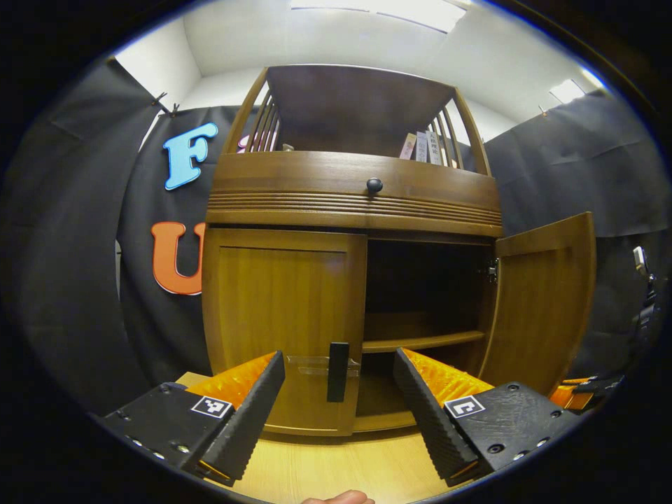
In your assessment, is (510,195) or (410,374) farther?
(510,195)

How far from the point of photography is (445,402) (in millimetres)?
67

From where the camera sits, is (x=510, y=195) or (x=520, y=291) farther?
(x=510, y=195)

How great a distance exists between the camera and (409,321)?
50.4 centimetres

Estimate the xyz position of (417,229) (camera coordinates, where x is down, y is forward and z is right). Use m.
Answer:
(-0.042, 0.349, 0.134)

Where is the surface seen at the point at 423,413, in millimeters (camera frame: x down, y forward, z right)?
(88, 74, 40)

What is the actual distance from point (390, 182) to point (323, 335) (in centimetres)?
31.2

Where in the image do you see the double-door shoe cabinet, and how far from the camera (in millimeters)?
(348, 210), 345 millimeters

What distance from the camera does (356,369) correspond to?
346 millimetres

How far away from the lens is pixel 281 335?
33.6 centimetres

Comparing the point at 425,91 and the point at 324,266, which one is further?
the point at 425,91

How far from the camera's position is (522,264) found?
0.970 ft

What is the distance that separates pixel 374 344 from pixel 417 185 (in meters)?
0.328

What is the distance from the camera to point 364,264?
0.348m

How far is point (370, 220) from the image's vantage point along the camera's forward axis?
346mm

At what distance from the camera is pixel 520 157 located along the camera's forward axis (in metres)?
0.760

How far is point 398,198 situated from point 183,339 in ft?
2.930

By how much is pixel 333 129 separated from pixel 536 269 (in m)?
0.820
